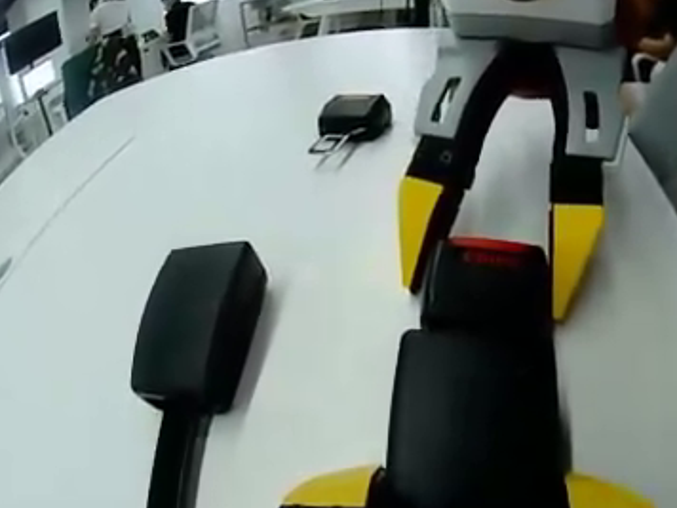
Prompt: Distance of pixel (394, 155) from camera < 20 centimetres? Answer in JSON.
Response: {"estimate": false}

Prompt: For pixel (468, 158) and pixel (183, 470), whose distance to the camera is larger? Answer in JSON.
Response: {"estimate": "pixel (468, 158)"}

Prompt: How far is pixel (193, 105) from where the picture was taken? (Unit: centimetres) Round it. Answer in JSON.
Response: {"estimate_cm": 50}

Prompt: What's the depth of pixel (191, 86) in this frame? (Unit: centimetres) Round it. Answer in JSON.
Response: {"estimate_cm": 61}

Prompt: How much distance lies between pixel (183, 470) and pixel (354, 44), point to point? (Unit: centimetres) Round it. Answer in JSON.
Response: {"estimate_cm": 64}

